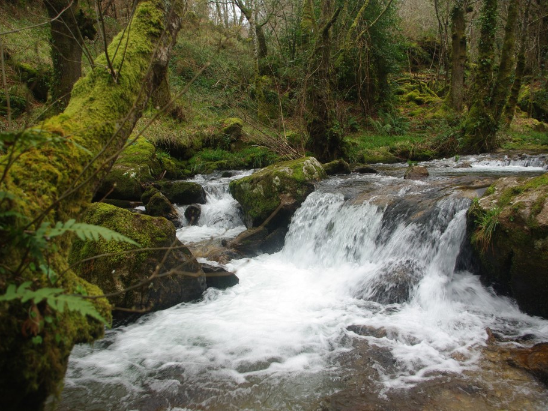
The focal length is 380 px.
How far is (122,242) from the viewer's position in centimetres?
547

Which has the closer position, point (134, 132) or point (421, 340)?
point (421, 340)

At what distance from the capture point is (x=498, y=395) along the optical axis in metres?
3.57

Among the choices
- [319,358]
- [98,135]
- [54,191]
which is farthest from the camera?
[319,358]

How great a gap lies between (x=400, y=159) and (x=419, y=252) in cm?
967

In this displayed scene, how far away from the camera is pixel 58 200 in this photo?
1.76 metres

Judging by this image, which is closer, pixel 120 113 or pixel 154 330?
pixel 120 113

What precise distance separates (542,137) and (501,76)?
565 centimetres

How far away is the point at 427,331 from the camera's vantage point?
4.89 metres

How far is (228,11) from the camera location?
2572 cm

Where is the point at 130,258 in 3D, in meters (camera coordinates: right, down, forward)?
(-2.01, 0.74, 5.33)

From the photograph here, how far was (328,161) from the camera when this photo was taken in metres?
13.6

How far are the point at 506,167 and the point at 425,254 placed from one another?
7.36 m

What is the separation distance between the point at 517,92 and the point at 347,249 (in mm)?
16114

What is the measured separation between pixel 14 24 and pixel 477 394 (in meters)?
21.9

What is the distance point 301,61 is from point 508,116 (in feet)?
35.8

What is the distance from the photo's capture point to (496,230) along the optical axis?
5341mm

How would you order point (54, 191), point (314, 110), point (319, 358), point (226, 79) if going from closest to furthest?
1. point (54, 191)
2. point (319, 358)
3. point (314, 110)
4. point (226, 79)

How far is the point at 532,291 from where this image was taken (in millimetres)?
4956

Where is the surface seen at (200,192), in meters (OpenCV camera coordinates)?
(-2.22, -0.40, 11.41)

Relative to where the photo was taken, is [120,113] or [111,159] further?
[120,113]

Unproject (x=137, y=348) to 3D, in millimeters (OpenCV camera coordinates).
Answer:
(-1696, 1770, 4708)

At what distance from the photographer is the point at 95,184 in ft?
9.24
